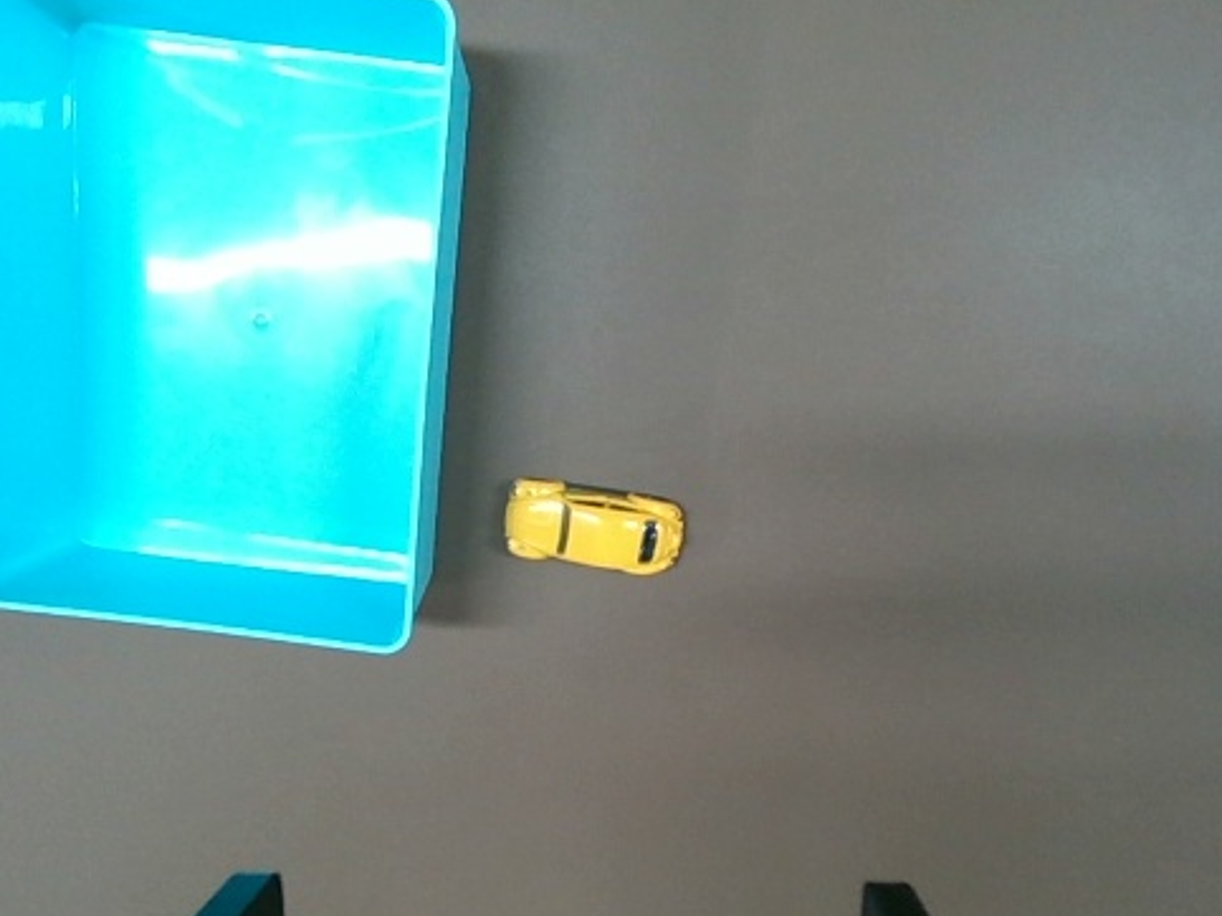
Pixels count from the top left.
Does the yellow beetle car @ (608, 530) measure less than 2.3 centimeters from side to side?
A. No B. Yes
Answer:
A
